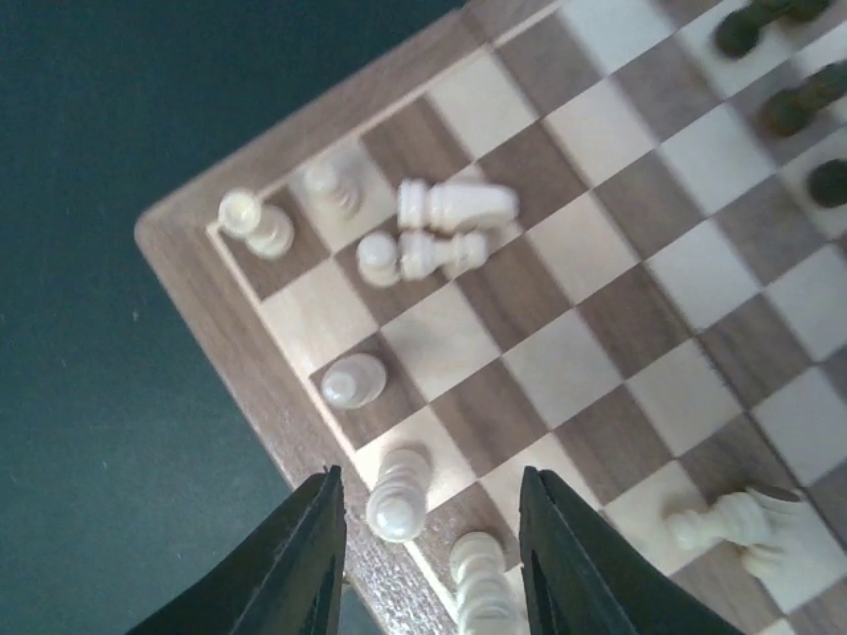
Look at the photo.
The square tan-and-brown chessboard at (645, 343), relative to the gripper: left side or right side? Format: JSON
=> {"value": "right"}
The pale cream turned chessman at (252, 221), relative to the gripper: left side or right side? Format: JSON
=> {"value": "left"}
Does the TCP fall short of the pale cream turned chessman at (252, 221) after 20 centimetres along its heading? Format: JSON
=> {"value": false}
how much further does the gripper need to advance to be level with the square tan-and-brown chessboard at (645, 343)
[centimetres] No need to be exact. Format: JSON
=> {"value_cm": 8}
